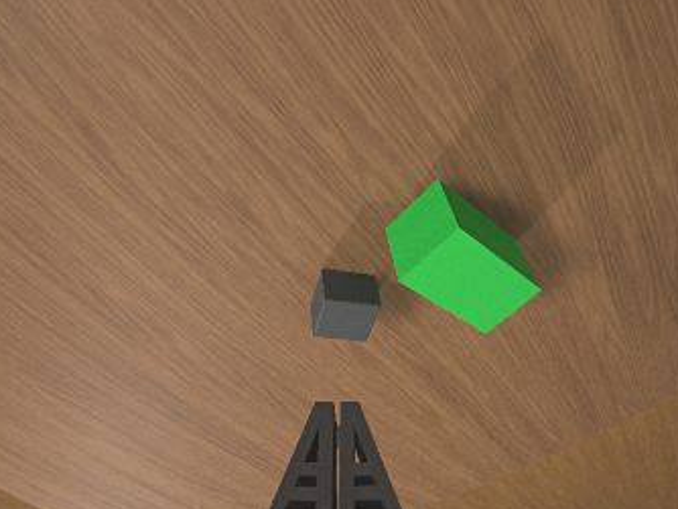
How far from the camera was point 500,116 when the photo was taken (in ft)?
0.791

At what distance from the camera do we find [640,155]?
26.0 centimetres

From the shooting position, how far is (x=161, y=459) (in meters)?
0.406

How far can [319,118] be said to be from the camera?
9.27 inches

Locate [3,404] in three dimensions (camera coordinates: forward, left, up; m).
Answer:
(0.350, 0.253, -0.111)

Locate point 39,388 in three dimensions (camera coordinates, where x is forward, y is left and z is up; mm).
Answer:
(339, 211, -93)

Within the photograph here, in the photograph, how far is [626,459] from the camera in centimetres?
196.7

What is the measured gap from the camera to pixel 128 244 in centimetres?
26.9

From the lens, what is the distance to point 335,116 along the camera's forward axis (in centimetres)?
23.6

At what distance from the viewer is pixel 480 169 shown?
259 mm

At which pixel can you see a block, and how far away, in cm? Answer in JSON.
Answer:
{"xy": [344, 305], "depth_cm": 27.5}
